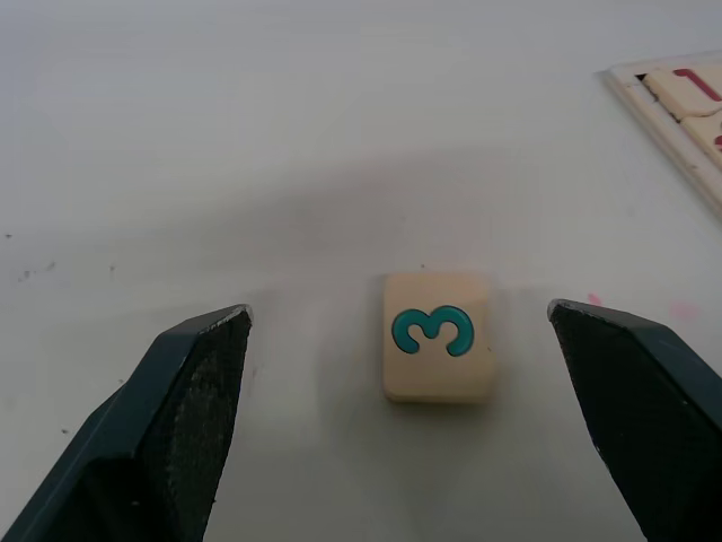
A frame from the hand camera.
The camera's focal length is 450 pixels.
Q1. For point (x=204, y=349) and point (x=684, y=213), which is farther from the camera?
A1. point (x=684, y=213)

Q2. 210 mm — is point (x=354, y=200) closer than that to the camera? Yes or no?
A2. yes

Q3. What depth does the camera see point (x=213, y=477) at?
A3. around 76 mm

